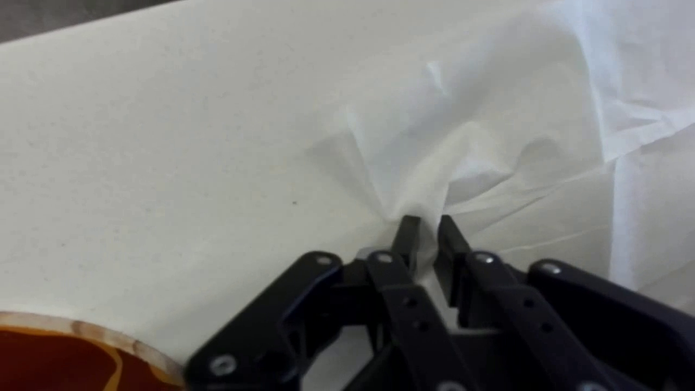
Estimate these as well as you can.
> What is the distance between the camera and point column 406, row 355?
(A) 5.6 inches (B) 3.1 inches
B
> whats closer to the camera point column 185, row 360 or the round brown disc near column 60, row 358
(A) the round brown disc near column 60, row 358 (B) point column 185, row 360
A
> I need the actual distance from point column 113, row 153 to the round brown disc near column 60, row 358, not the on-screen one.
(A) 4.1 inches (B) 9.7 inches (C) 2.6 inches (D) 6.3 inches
C
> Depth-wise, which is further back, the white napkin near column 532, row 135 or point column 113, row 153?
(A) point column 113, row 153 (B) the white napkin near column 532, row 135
B
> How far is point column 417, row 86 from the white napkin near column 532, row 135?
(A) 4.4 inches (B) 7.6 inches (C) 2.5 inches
C
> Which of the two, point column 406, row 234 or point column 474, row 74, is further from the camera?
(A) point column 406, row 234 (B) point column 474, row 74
B
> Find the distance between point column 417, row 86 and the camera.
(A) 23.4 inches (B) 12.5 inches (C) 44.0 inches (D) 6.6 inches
D
